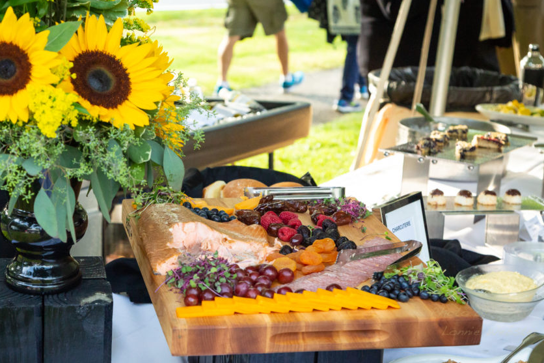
Query: Please identify which of the dessert tray at <470, 159> and the black wooden pedestal block at <41, 318> is nearest the camera. Use a full sentence.
Result: Comparing the dessert tray at <470, 159> and the black wooden pedestal block at <41, 318>, the smaller distance from the camera belongs to the black wooden pedestal block.
Query: What's the depth of the smoked salmon fillet in this frame? Use a full sentence.
Result: The camera's distance to the smoked salmon fillet comes out to 5.1 feet.
Query: Distance between the black wooden pedestal block at <41, 318> and the dessert tray at <470, 159> please
Use a full sentence.
Result: The Euclidean distance from the black wooden pedestal block at <41, 318> to the dessert tray at <470, 159> measures 3.8 feet.
Query: Give me the range from the camera to the spot at <3, 80>. Use a full sentence.
Result: In this image, the depth of the spot at <3, 80> is roughly 4.2 feet.
Query: Give the depth of the spot at <53, 208> relative to the camera. Use a full sentence.
Result: From where the picture was taken, the spot at <53, 208> is about 4.3 feet away.
Query: Does the spot at <25, 77> fall at a range of less than 3 feet from the camera? Write 1 for yes and 0 for no.
Result: 0
Query: Depth of the spot at <157, 81> from the viewer? Use a full sentence.
Result: From where the picture was taken, the spot at <157, 81> is about 4.4 feet away.
